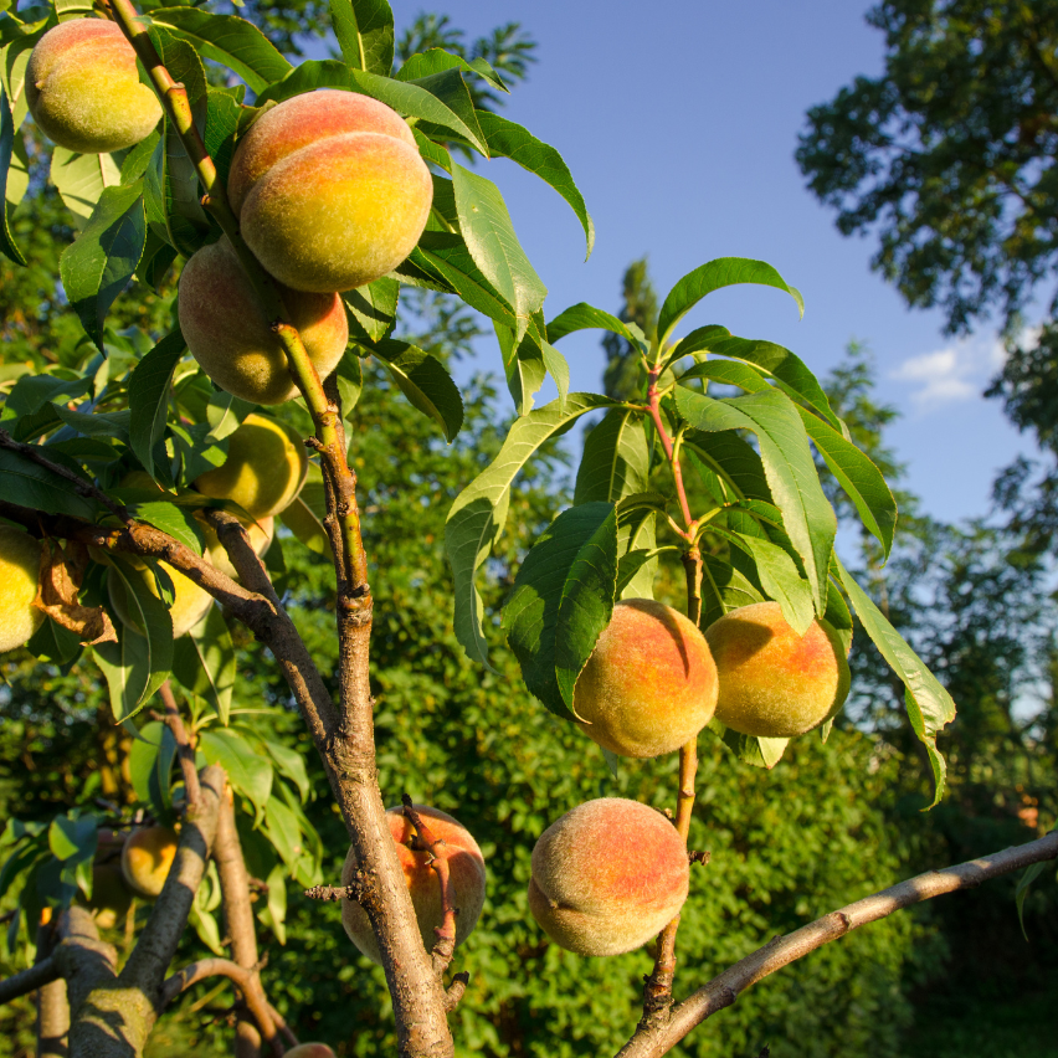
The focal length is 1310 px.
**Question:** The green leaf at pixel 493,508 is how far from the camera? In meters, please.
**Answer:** 0.556

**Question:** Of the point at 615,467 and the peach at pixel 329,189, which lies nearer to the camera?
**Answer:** peach at pixel 329,189

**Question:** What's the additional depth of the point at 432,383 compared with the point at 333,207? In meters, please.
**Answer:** 0.170

